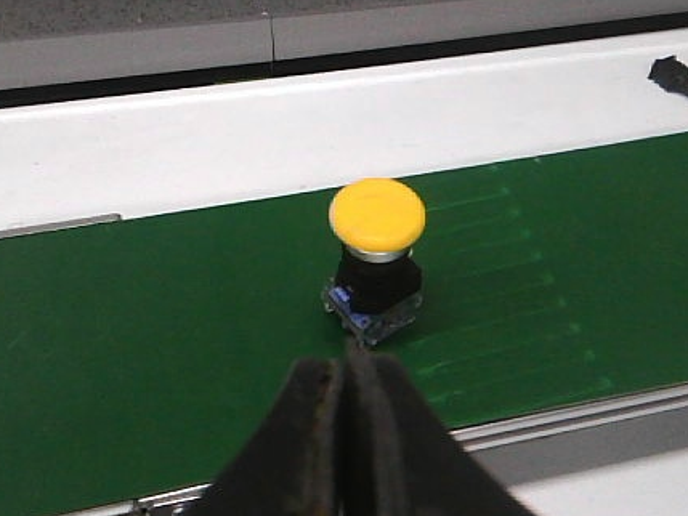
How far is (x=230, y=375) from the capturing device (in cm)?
34.7

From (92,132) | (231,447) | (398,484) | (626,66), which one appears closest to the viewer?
(398,484)

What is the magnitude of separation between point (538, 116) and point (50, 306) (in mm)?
357

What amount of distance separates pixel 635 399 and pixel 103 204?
335mm

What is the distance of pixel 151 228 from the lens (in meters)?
0.399

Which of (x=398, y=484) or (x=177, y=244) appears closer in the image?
(x=398, y=484)

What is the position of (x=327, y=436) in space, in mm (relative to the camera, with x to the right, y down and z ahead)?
(-2, 21, 93)

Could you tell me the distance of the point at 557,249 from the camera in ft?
1.289

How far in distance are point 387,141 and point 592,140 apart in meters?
0.142

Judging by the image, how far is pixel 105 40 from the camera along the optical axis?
1.770ft

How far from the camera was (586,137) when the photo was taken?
0.547 metres

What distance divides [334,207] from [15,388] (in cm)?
16.1

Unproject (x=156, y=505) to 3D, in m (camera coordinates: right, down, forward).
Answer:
(-0.073, 0.097, 0.312)

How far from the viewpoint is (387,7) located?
21.95 inches

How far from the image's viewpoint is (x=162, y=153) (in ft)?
1.743

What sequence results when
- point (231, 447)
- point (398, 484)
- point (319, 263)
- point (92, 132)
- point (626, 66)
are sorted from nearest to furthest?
1. point (398, 484)
2. point (231, 447)
3. point (319, 263)
4. point (92, 132)
5. point (626, 66)

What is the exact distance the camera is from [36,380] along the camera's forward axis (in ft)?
1.130

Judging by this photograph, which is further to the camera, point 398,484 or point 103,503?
point 103,503

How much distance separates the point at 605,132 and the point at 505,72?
0.089 meters

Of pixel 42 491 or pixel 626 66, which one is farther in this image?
pixel 626 66

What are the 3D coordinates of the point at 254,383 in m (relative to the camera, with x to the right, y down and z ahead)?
(-0.039, 0.055, 0.344)

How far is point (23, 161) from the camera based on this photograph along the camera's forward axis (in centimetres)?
52.5

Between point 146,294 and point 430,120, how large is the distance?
26.5cm
